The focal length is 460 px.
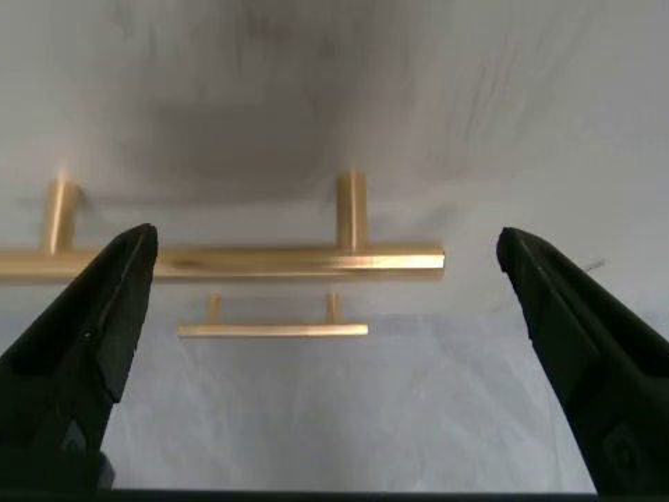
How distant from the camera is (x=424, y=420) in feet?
1.73

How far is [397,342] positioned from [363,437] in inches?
4.50

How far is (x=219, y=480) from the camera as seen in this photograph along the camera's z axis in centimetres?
50.0

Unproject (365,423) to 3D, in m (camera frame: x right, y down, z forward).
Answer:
(0.034, 0.196, 0.523)

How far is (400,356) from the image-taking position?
1.781 ft

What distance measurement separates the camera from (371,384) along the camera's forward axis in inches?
21.02

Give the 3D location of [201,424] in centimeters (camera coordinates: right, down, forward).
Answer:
(-15.4, 20.0, 51.5)

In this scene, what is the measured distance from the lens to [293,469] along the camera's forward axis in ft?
1.67

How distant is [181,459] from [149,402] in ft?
0.24

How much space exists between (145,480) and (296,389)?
196mm

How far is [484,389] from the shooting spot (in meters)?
0.54

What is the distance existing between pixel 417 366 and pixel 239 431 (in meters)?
0.22

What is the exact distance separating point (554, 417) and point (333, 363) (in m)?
0.25

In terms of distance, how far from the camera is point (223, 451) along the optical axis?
0.51m

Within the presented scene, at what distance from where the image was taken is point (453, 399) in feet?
1.75

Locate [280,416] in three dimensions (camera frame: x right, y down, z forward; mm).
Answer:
(-63, 190, 521)

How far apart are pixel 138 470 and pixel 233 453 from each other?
0.361 ft

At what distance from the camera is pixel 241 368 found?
53.3 centimetres
